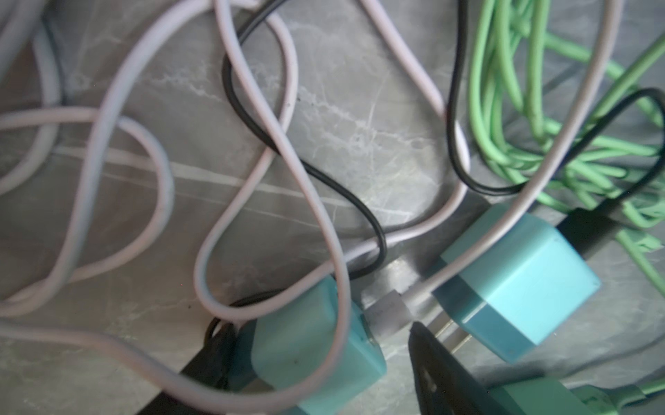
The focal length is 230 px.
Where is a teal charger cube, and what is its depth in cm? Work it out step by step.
Pixel: (511, 297)
Edge pixels: (486, 252), (553, 331)
Span in pixels = √((553 - 486)² + (331 - 252)²) = 104 px
Physical span ≈ 4.0 cm
Depth = focal length · physical span / span in pixels = 230 · 4.0 / 104 = 8.8 cm
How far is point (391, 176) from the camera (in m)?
0.093
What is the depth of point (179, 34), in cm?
7.3
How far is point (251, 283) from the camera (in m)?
0.098
